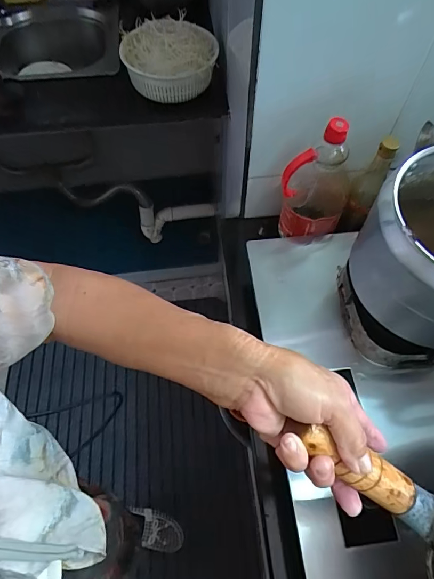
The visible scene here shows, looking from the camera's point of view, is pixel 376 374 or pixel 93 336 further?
pixel 376 374

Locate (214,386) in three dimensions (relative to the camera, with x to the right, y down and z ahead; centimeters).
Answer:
(-0.2, 7.5, 30.0)

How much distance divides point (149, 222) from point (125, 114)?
0.544 m

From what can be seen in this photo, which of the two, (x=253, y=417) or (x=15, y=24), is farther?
(x=15, y=24)

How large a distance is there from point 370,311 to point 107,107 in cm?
81.4

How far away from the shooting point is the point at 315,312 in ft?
3.281

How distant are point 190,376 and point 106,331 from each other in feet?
0.283

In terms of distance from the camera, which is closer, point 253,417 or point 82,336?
point 253,417

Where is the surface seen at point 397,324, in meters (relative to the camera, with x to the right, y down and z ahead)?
(0.256, 0.050, 0.548)

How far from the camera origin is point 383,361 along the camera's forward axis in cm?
60.2

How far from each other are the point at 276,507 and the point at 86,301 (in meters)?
0.779

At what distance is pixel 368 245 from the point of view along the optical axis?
1.847 feet

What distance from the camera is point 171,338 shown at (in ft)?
1.029

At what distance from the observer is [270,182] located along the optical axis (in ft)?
2.634

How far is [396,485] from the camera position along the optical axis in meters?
0.307

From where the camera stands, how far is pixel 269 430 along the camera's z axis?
0.289 meters

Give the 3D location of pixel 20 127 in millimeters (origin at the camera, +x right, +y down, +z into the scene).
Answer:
(-427, -353, 838)

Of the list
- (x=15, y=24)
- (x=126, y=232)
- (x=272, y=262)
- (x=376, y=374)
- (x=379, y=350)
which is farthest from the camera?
(x=126, y=232)

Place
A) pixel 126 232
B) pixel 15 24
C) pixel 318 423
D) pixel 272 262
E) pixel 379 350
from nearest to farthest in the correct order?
pixel 318 423 → pixel 379 350 → pixel 272 262 → pixel 15 24 → pixel 126 232

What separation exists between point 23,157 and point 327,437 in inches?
53.74

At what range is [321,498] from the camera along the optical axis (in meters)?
0.684

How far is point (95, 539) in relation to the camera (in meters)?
0.345

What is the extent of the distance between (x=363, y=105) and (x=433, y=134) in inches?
7.84
